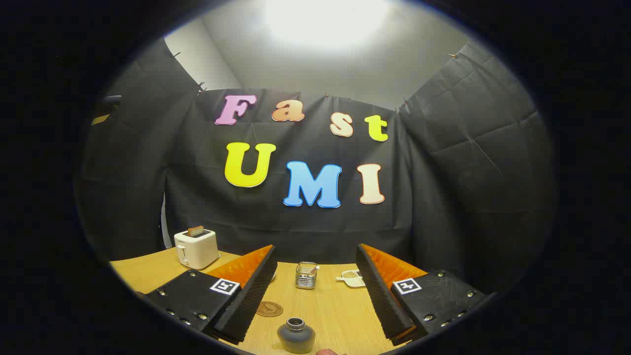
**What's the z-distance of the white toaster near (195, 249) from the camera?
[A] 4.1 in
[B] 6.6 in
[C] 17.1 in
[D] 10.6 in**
C

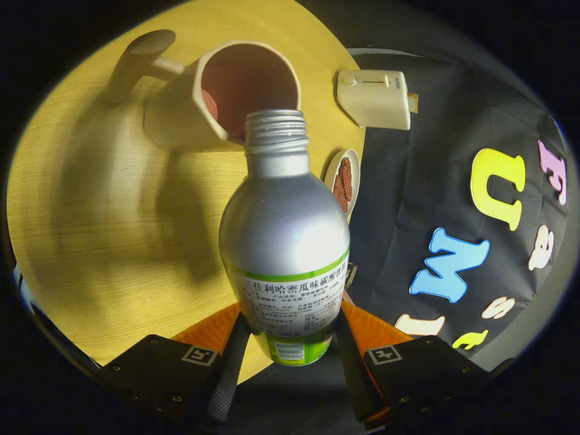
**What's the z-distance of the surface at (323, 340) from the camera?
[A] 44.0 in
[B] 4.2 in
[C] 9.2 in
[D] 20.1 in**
B

